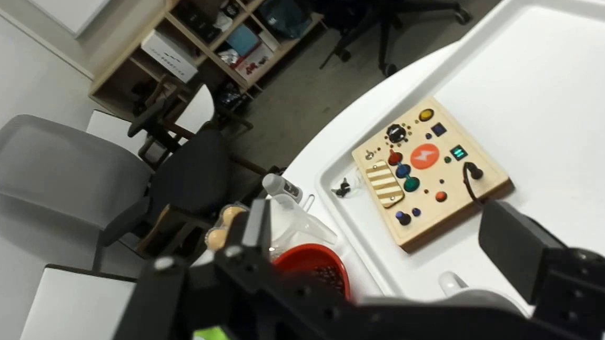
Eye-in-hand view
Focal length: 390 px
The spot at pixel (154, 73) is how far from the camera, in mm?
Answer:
Approximately 2741mm.
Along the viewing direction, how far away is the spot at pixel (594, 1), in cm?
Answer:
Approximately 50.5cm.
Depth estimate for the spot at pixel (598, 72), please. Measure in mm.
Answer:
Approximately 471mm.
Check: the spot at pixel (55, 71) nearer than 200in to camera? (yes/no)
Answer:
Yes.
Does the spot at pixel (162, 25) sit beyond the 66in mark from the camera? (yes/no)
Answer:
Yes.
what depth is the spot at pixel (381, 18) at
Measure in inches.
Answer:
Approximately 88.6in.
